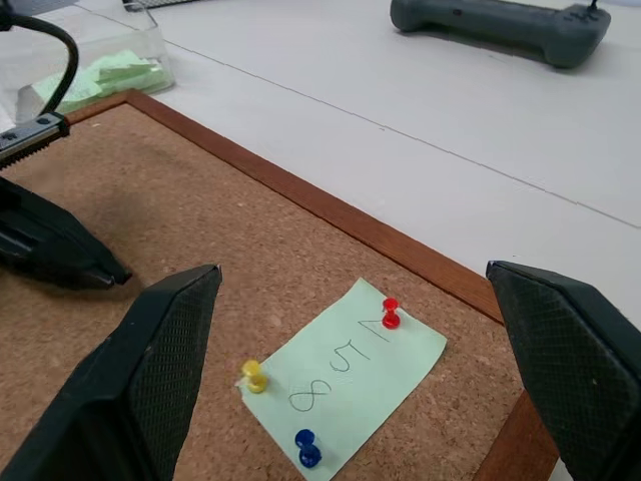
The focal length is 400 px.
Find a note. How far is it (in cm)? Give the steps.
Position in the image: (345, 372)
Opposite edges: (275, 439), (416, 319)
Span in pixels = √((416 - 275)² + (439 - 319)²) = 185 px
Actual span ≈ 7.5 cm
Distance = focal length · actual span / span in pixels = 400 · 7.5 / 185 = 16.2 cm
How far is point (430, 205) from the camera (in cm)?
24.0
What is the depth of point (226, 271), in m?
0.198
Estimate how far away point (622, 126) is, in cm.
29.0
